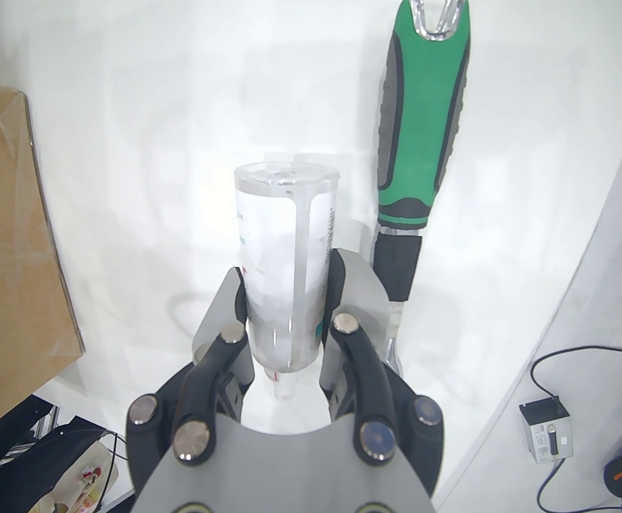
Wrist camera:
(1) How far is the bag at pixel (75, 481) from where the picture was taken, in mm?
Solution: 898
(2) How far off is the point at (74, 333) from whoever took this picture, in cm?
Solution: 21.7
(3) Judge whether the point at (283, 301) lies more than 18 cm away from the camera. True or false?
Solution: false
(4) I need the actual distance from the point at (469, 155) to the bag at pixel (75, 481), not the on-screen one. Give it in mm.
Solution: 1642
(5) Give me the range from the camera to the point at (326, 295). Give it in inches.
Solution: 4.4
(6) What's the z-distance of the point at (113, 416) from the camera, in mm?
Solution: 271
